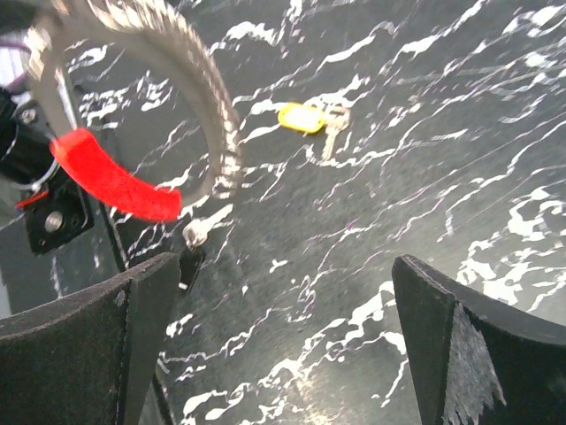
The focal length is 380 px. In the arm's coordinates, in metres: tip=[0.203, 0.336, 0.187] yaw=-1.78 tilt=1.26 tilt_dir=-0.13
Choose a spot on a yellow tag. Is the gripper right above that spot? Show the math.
Yellow tag: at (299, 117)
Going straight down, the gripper lands at: (343, 314)
Offset right in the image ≈ -0.030 m
Offset up in the image ≈ 0.180 m
Image right, in the arm's axes = (cos(yaw), sin(yaw)) = (cos(-1.78), sin(-1.78)) = (-0.208, -0.978)
Image up, in the arm's axes = (-sin(yaw), cos(yaw)) = (0.978, -0.208)
Move = offset right × image right + offset up × image up = -0.030 × (-0.208, -0.978) + 0.180 × (0.978, -0.208) = (0.182, -0.008) m
Goal = tip + move = (0.203, 0.336) + (0.182, -0.008) = (0.385, 0.328) m
Length of the move = √(0.182² + (-0.008)²) = 0.182 m
Lined up (within 0.02 m)? 0.182 ≥ 0.02, so no
